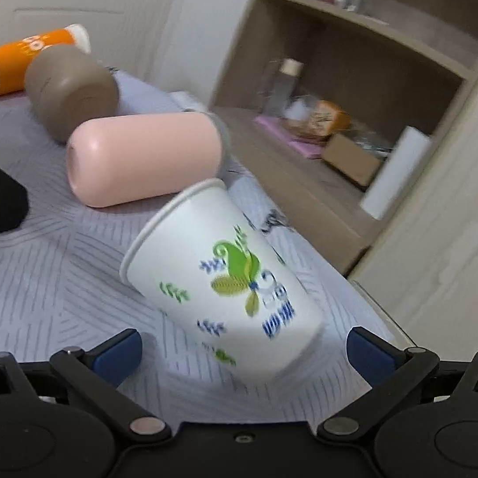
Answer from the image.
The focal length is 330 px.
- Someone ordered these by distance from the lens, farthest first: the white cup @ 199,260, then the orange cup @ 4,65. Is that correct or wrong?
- wrong
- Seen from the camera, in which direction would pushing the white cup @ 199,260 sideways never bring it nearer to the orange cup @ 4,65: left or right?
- right
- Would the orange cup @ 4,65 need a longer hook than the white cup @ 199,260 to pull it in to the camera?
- yes
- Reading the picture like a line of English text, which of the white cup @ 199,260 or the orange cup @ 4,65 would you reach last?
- the white cup
